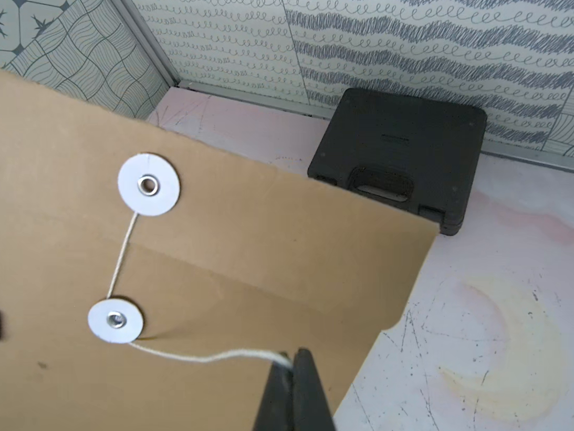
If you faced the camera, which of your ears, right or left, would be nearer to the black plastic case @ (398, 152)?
left
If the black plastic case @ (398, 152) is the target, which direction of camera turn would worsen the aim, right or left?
left
